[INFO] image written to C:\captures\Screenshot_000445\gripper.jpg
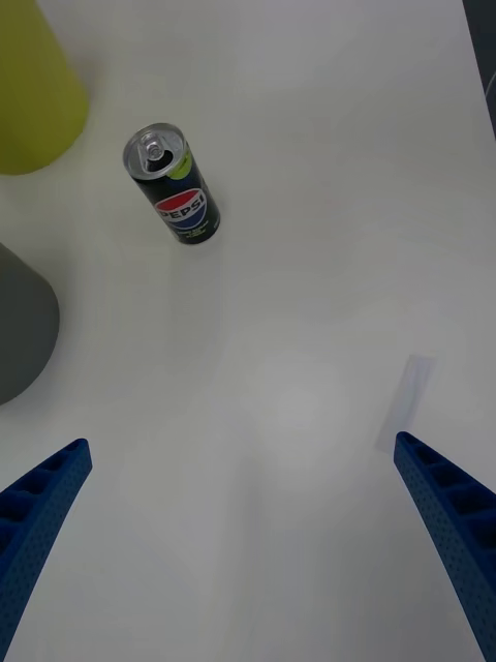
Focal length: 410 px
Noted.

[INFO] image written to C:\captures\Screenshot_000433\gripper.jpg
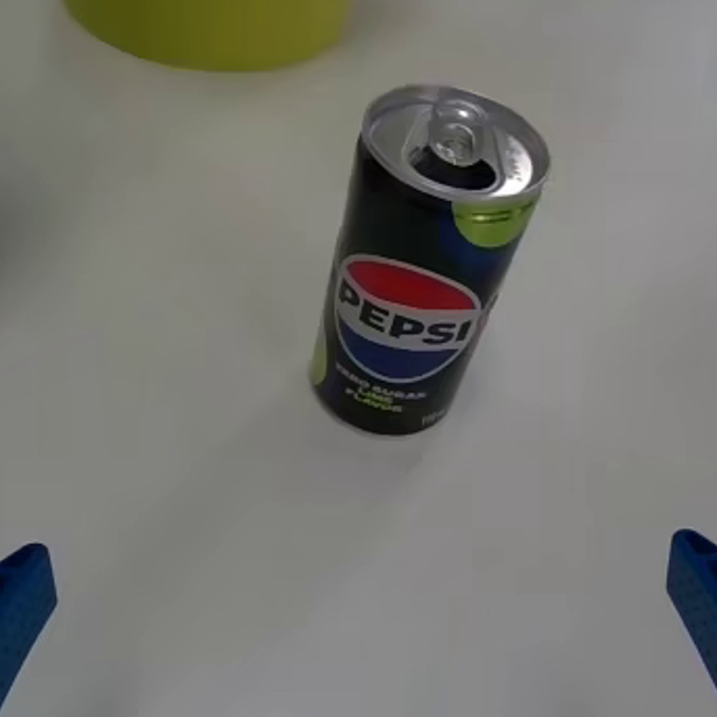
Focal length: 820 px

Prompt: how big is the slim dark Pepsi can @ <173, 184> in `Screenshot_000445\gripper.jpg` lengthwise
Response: It comes to about 11.0 cm.

